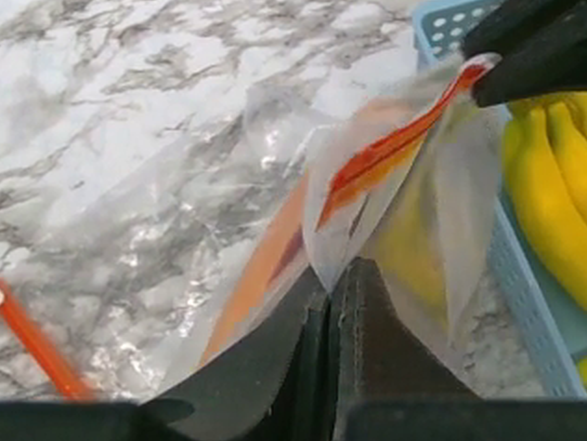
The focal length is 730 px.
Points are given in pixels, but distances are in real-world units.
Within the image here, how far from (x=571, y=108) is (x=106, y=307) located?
33.5cm

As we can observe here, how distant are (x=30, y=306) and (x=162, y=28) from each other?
0.236 metres

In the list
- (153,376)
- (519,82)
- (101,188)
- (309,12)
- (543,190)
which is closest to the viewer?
(519,82)

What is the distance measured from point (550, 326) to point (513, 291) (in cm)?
6.3

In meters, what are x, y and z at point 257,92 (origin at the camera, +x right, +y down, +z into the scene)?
(-0.027, -0.099, 0.564)

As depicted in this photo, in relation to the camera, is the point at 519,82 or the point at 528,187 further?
the point at 528,187

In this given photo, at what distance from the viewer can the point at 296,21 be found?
1.931 feet

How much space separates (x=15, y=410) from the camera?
0.035 m

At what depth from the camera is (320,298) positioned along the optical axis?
0.117 m

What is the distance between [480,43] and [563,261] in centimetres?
24.2

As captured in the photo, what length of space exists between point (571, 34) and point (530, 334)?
0.956 ft

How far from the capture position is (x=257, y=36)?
58.5cm

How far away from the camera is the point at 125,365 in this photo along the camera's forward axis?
19.38 inches

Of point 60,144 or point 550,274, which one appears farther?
point 60,144

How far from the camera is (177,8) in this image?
0.599m

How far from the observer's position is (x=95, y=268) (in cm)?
51.9

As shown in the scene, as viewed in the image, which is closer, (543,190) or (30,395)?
(543,190)

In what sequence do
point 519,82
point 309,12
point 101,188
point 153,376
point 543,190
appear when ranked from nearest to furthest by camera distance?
1. point 519,82
2. point 543,190
3. point 153,376
4. point 101,188
5. point 309,12

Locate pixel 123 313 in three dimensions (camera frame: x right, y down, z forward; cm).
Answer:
(-11.2, 6.1, 50.5)

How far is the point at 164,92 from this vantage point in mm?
569

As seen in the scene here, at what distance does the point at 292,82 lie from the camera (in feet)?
1.858

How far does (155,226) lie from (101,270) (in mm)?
47

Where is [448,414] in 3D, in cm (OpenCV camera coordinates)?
(0.7, 0.9, 3.3)
